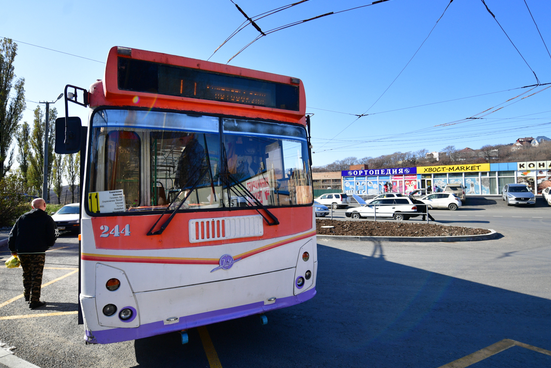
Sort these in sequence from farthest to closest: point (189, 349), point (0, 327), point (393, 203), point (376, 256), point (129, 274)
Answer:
point (393, 203) → point (376, 256) → point (0, 327) → point (189, 349) → point (129, 274)

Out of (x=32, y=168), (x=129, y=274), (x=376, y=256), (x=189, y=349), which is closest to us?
(x=129, y=274)

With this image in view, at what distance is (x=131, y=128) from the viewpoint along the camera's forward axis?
3.35 meters

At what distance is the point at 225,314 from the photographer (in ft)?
11.7

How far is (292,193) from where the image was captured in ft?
13.7

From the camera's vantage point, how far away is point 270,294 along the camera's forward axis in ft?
12.7

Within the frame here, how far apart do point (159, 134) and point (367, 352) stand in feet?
10.7

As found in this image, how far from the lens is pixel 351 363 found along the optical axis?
11.4 ft

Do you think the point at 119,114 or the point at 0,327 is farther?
the point at 0,327

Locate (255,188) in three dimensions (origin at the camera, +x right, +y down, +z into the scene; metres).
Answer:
(-0.24, 0.05, 3.84)

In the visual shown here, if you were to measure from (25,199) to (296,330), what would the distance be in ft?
58.1

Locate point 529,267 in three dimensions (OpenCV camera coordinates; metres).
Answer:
(5.79, 1.90, 7.69)

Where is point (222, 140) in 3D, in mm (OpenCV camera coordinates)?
(-591, -485, 3692)

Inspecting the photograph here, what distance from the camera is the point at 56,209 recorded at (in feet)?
82.3

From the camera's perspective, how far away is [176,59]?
11.9ft

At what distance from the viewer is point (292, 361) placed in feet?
11.6

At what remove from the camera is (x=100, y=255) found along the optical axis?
304 cm

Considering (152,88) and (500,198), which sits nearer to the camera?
(152,88)

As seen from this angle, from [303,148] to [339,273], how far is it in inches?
156

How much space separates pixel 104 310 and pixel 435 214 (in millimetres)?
24490

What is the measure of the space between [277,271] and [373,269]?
4447 millimetres

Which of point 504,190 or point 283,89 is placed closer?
point 283,89

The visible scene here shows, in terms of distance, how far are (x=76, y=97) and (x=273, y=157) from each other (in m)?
2.25
